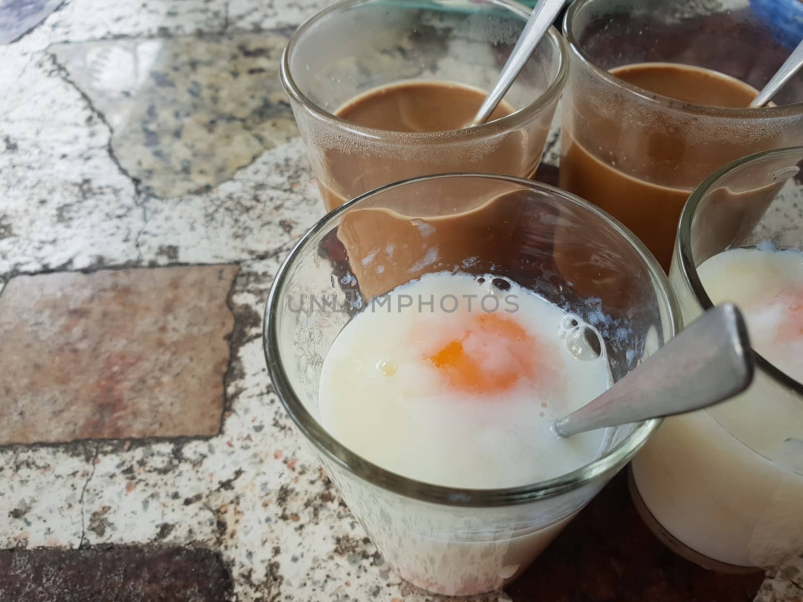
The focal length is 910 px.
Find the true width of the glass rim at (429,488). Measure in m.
0.078 metres
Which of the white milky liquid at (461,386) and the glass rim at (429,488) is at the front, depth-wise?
The glass rim
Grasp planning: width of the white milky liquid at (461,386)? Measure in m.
0.068 metres
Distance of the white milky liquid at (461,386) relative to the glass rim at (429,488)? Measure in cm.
5.5 centimetres
